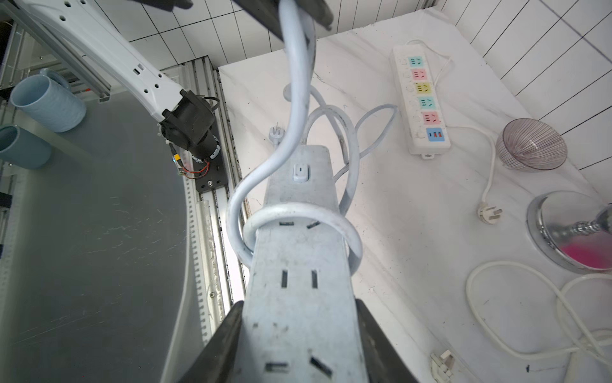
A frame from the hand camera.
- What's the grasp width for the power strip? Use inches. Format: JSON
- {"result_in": 3.4}
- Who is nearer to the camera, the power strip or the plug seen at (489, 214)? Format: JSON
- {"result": "plug"}
